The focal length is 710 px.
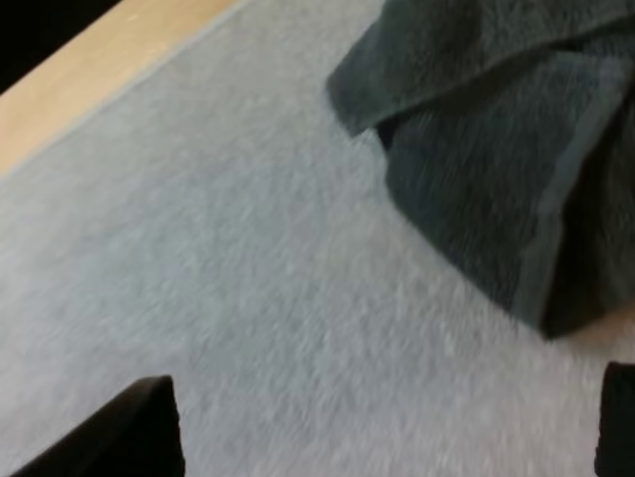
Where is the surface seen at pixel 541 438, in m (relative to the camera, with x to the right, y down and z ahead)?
(0.075, 0.067, 0.235)

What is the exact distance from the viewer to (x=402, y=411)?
26.3cm

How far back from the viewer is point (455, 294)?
0.263 m

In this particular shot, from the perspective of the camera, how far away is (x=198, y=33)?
0.365 meters

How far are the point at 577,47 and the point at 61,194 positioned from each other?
10.81 inches

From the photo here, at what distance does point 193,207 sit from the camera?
0.340m

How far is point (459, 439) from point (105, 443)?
0.188 metres

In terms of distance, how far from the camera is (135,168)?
1.202ft

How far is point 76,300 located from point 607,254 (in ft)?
0.845

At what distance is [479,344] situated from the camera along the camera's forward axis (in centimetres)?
25.4

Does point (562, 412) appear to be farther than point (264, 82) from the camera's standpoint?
No

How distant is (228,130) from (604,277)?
0.609 feet

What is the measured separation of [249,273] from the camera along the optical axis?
0.314m

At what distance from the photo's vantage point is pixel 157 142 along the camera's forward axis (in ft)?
1.189

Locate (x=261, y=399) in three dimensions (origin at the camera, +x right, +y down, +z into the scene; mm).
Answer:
(-24, 67, 296)

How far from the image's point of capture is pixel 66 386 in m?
0.355

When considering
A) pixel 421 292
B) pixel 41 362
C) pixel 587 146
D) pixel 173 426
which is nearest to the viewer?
pixel 173 426

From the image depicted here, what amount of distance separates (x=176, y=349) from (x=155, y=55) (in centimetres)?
15.7

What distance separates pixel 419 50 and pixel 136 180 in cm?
16.9

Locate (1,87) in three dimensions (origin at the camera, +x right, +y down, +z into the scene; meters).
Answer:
(-0.189, -0.090, 0.441)

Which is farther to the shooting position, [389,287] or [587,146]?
[389,287]

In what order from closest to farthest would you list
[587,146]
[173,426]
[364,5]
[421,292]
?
1. [173,426]
2. [587,146]
3. [421,292]
4. [364,5]
